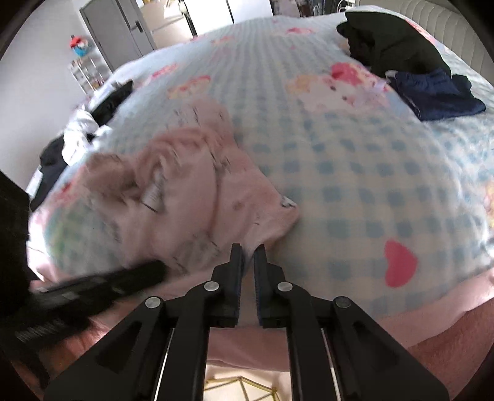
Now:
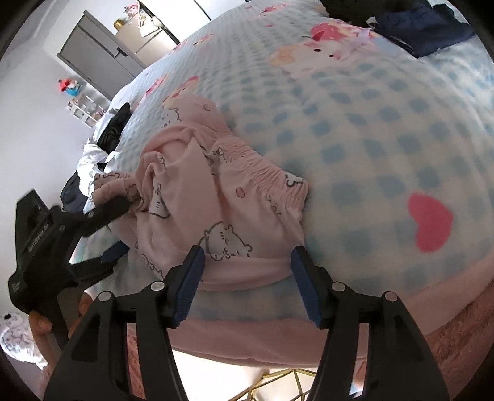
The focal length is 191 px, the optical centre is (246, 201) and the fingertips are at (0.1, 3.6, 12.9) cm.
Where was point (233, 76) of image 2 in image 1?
[248, 90]
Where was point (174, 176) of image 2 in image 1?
[184, 176]
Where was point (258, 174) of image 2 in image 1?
[258, 192]
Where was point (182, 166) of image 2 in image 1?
[194, 168]
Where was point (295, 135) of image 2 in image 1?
[299, 167]
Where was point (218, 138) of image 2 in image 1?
[225, 148]
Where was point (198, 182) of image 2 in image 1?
[203, 187]
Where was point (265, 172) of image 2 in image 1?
[264, 191]
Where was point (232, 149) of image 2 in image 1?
[238, 163]
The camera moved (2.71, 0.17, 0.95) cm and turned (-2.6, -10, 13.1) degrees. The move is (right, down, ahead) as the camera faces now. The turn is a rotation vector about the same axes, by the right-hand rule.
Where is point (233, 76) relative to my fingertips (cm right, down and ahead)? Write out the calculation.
Same point in image 1: (248, 90)
Lens distortion: too large to triangulate
Depth ≈ 25.4 cm
Right of the camera ≈ -2.0 cm
Down from the camera ≈ -19.8 cm
From the fingertips = (right, down, depth) − fingertips = (-2.0, -19.8, 25.4) − (0.1, 3.6, 12.9) = (-2.1, -23.4, 12.5) cm
Between the fingers? no
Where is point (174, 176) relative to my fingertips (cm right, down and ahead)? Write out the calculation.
Same point in image 1: (184, 176)
Lens distortion: small
Without the rotation = (184, 176) rotated by (2.6, 10, -13.1) degrees = (214, 179)
Parallax in x = 214 − 174 = 40 px
Pixels from centre = 214 − 246 = -32 px
Depth = (focal length × move right − pixels from centre × move ahead) / parallax = (191 × 2.71 − (-32) × 0.95) / 40 = (517.61 − (-30.4)) / 40 = 548.01 / 40 = 13.7 cm
Right of the camera ≈ -5.4 cm
Down from the camera ≈ -1.9 cm
From the fingertips = (right, down, depth) − fingertips = (-5.4, -1.9, 13.7) − (0.1, 3.6, 12.9) = (-5.5, -5.5, 0.8) cm
Between the fingers? no
